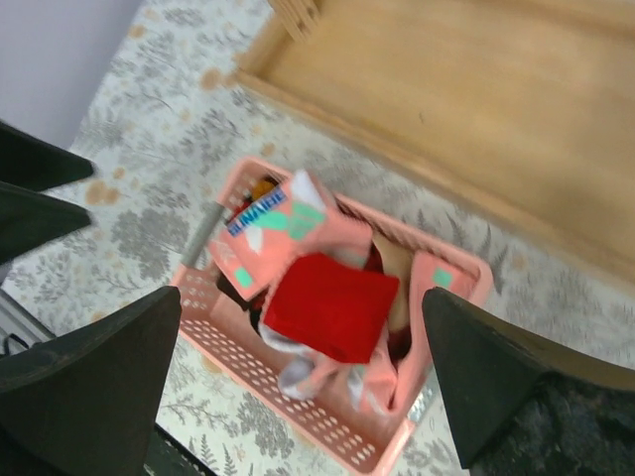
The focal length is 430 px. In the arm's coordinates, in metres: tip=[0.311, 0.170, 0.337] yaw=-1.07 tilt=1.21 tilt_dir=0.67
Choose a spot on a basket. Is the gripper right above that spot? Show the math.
Basket: at (362, 438)
Going straight down, the gripper lands at: (438, 346)
Offset right in the picture ≈ -0.078 m
Offset up in the picture ≈ -0.087 m
Picture right, in the arm's axes = (cos(yaw), sin(yaw)) = (cos(-1.07), sin(-1.07)) = (0.480, -0.877)
Picture up, in the arm's axes = (-sin(yaw), cos(yaw)) = (0.877, 0.480)
Move = offset right * picture right + offset up * picture up = -0.078 * (0.480, -0.877) + (-0.087) * (0.877, 0.480) = (-0.114, 0.027) m
Target = tip + move = (0.311, 0.170) + (-0.114, 0.027) = (0.197, 0.197) m
Length of the move = sqrt((-0.114)^2 + 0.027^2) = 0.117 m
Lined up (within 0.02 m)? 0.117 >= 0.02, so no
